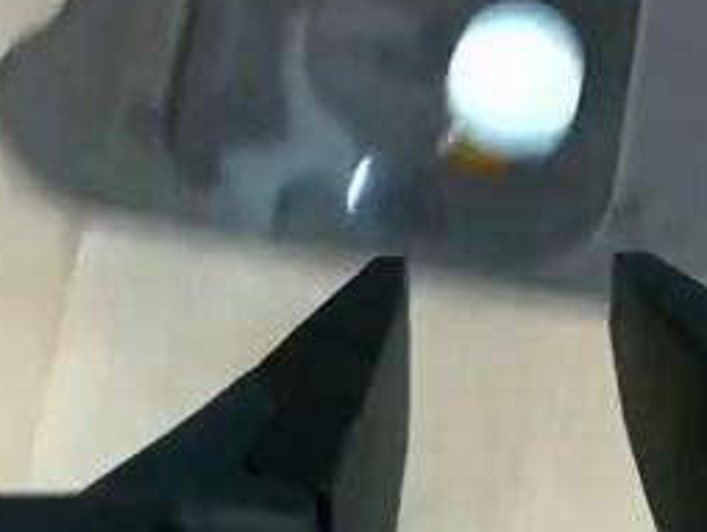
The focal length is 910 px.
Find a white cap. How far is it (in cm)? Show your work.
Pixel: (519, 54)
Edges: (516, 1), (516, 157)
Size in the image = 157 - 1 = 156 px
Real size ~ 3.1 cm
Distance = focal length * real size / size in the image = 910 * 3.1 / 156 = 18.1 cm
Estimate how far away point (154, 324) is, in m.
0.231
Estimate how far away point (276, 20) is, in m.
0.246
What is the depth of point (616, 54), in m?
0.249
